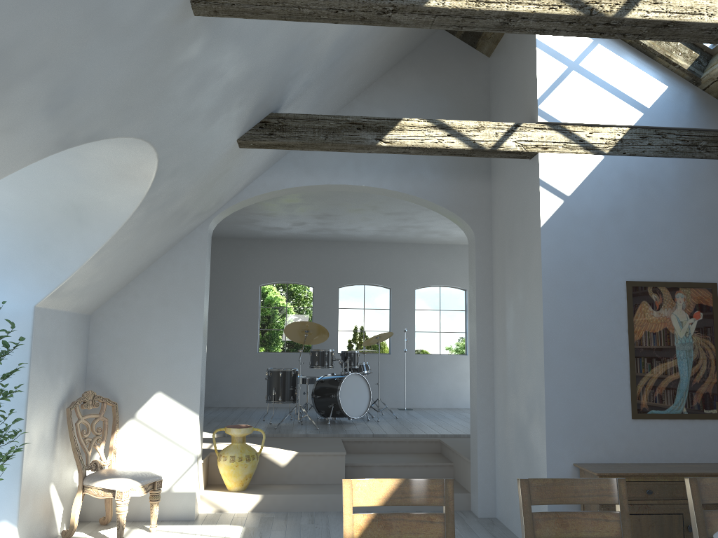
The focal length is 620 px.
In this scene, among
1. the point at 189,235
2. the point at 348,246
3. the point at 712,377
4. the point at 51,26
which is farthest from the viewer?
the point at 348,246

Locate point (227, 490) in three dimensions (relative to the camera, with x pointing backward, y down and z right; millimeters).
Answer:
(-6035, 2147, -1276)

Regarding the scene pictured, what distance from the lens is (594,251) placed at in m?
4.83

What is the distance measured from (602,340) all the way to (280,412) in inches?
247

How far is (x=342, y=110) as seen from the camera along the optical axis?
613 cm

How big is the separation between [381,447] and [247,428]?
6.48 feet

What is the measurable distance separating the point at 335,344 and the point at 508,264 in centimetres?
583

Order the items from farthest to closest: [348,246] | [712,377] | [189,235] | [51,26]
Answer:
[348,246] → [189,235] → [712,377] → [51,26]

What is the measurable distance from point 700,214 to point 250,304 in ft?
25.1

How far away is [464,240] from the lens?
36.0ft

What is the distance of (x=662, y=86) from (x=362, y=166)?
2681 mm

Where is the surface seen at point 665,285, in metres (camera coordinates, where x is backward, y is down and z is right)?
(-4.83, 0.13, 2.38)

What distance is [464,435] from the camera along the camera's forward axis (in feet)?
25.0

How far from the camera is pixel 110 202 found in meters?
4.35

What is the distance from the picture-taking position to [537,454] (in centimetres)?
477

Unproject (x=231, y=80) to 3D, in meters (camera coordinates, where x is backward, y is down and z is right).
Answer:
(-3.81, -1.15, -0.78)

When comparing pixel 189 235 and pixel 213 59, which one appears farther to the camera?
pixel 189 235

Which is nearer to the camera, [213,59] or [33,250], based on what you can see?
[213,59]

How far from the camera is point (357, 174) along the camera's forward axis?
6060 millimetres

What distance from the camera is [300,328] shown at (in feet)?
27.7

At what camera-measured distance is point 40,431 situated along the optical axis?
15.3 ft

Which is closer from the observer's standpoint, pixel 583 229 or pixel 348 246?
pixel 583 229

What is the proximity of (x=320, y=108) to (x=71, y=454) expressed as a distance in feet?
12.1
